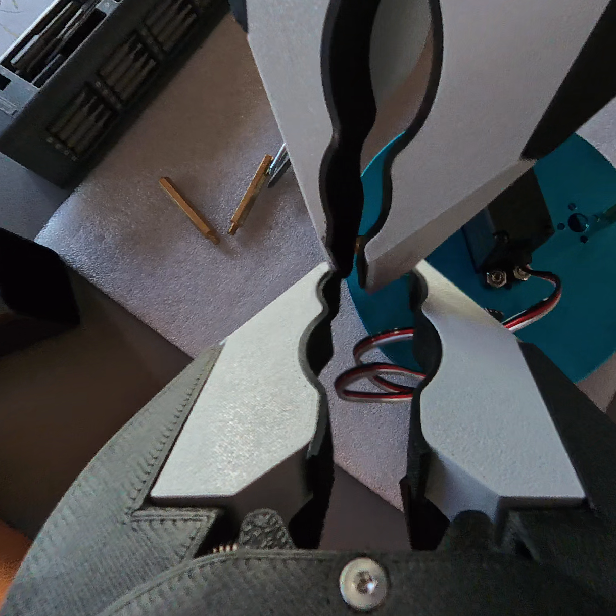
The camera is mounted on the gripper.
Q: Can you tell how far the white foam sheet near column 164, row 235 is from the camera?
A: ~225 millimeters
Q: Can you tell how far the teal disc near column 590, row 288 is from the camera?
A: ~141 millimeters
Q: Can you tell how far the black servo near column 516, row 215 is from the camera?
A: ~120 millimeters
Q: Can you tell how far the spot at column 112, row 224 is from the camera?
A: ~231 millimeters
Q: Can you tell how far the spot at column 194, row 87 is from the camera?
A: ~239 millimeters
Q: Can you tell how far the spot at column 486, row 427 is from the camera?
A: ~70 millimeters
